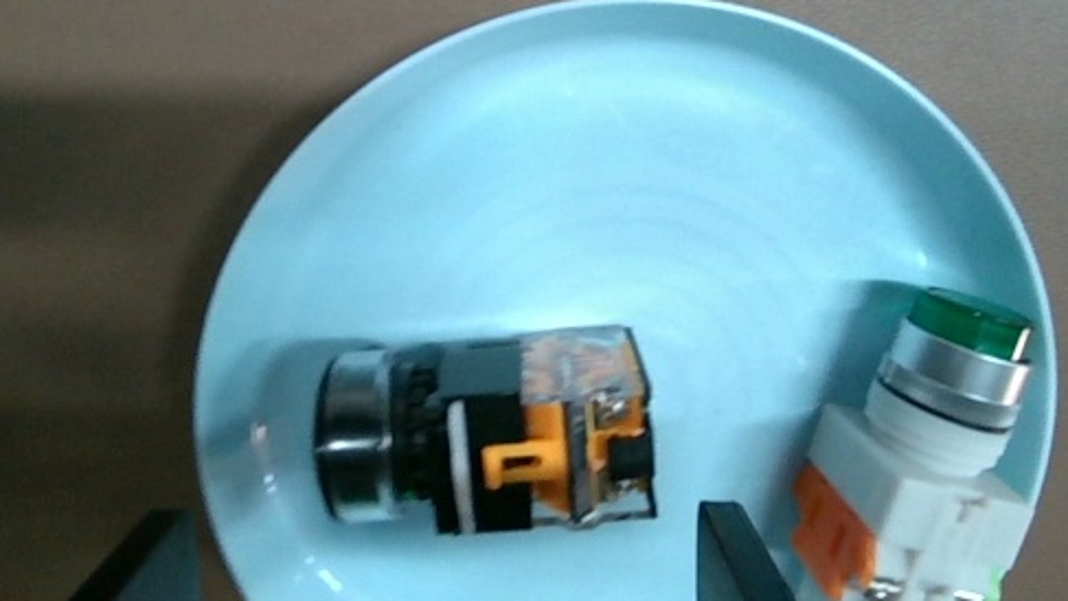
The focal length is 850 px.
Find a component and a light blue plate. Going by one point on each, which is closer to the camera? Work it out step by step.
Component: pixel (520, 433), depth ≈ 16.3 cm
Light blue plate: pixel (696, 172), depth ≈ 18.6 cm
Comparison: 16.3 < 18.6
Answer: component
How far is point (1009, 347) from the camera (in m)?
0.171
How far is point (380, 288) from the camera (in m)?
0.189
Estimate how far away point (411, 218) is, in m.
0.187
